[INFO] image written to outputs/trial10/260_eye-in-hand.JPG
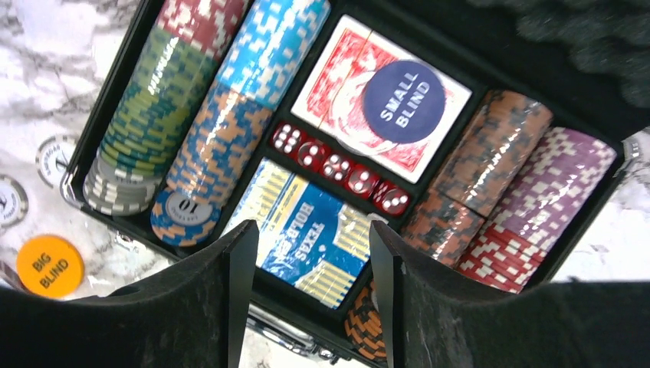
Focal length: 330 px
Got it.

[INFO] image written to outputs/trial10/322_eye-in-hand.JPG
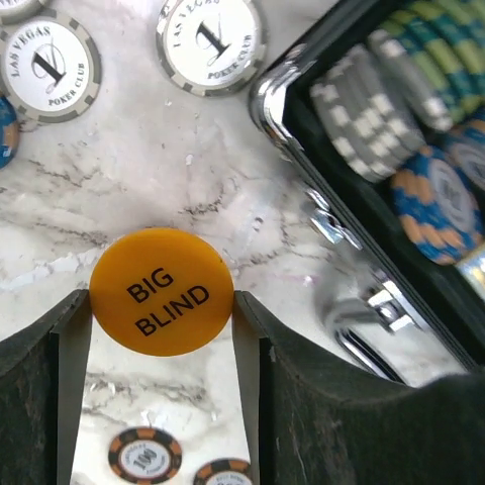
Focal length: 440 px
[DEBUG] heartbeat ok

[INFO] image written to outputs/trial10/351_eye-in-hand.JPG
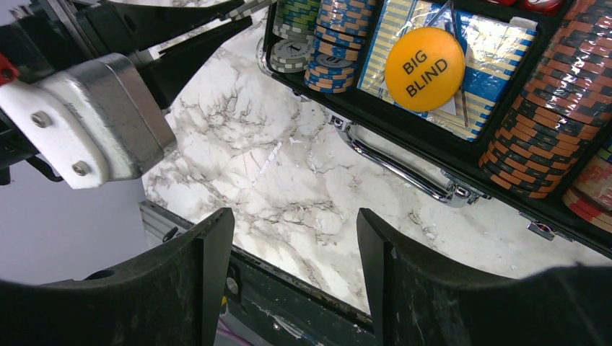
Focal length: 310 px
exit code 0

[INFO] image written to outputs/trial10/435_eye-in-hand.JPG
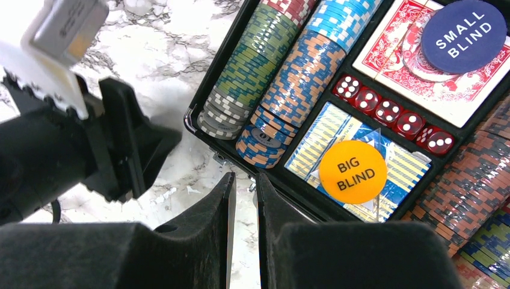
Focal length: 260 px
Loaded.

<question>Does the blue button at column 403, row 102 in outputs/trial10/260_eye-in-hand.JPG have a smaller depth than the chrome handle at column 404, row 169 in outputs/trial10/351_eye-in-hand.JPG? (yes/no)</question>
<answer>Yes.</answer>
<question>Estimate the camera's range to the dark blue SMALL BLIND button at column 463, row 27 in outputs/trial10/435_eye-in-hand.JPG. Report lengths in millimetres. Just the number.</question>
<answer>173</answer>
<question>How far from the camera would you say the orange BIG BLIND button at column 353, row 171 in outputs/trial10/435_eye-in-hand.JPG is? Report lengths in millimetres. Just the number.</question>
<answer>196</answer>
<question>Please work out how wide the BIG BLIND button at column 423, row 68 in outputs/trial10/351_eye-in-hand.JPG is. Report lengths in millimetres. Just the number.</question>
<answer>48</answer>
